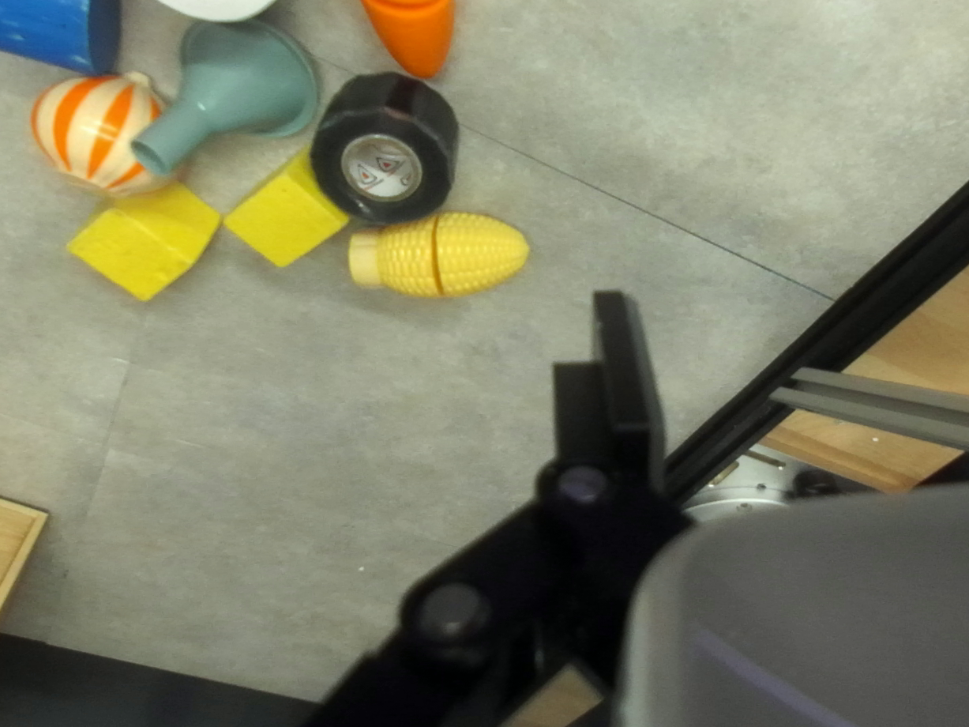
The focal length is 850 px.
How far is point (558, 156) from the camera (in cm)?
36.3
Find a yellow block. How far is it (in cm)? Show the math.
Location: (289, 209)
Edges: (263, 184), (316, 246)
Size in pixels = √((316 − 263)² + (246 − 184)²) = 82 px
Actual size ≈ 3.3 cm
Distance = focal length × actual size / size in pixels = 850 × 3.3 / 82 = 34.2 cm
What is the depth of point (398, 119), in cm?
31.8
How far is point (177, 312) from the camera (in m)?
0.433
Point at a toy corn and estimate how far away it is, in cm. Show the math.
Location: (441, 255)
Edges: (348, 254), (529, 254)
Size in pixels = 529 − 348 = 181 px
Actual size ≈ 7.9 cm
Distance = focal length × actual size / size in pixels = 850 × 7.9 / 181 = 37.1 cm
